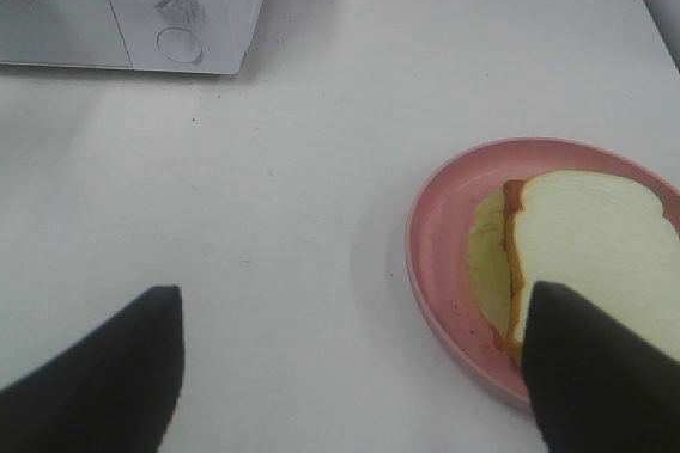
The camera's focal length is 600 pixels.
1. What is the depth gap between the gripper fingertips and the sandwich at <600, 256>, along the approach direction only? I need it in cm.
20.7 cm
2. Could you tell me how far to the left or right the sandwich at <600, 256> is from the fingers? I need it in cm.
14.8 cm to the right
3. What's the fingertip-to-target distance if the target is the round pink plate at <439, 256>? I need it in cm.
28.5 cm
